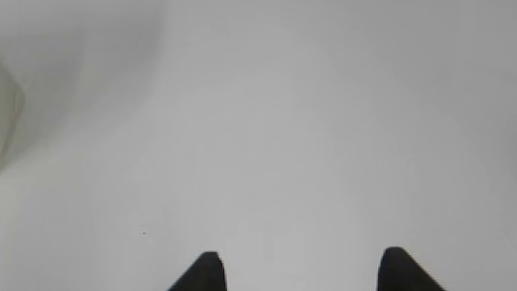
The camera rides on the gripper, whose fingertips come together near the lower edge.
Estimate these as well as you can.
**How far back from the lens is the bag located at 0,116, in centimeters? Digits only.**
41

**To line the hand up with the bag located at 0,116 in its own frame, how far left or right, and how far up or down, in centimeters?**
left by 25; down by 4

